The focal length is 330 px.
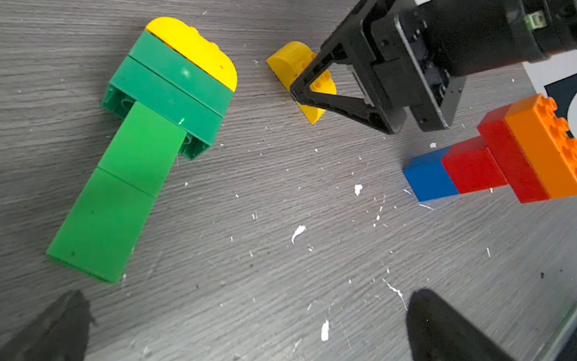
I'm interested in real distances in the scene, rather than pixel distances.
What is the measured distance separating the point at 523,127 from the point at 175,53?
0.241 meters

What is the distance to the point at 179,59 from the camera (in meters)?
0.180

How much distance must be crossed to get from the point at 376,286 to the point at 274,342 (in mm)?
99

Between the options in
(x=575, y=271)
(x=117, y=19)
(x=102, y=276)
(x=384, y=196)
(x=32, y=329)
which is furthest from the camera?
(x=575, y=271)

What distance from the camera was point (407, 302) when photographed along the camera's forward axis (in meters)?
0.300

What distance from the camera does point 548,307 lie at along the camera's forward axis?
1.434 feet

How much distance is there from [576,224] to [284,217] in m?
0.516

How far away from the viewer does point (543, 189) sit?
27.1cm

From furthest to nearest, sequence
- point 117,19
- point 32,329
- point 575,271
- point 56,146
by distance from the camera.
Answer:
point 575,271
point 117,19
point 56,146
point 32,329

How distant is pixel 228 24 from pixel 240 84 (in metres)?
0.050

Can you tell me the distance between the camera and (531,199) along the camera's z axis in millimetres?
282

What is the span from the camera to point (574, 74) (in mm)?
642

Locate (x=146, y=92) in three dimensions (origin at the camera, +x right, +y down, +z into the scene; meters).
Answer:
(-0.075, -0.043, 0.164)

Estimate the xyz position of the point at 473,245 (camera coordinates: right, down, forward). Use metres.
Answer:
(0.180, 0.056, 0.379)

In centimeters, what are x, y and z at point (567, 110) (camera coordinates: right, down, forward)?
(49.0, -12.4, 66.0)

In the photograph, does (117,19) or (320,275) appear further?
(320,275)

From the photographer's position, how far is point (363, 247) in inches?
11.15

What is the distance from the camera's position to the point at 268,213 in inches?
9.28

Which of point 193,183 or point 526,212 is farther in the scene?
point 526,212

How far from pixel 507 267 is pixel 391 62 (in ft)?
1.080

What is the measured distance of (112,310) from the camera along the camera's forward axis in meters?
0.167

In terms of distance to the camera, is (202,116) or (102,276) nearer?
(102,276)

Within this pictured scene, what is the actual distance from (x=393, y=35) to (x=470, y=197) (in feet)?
0.962
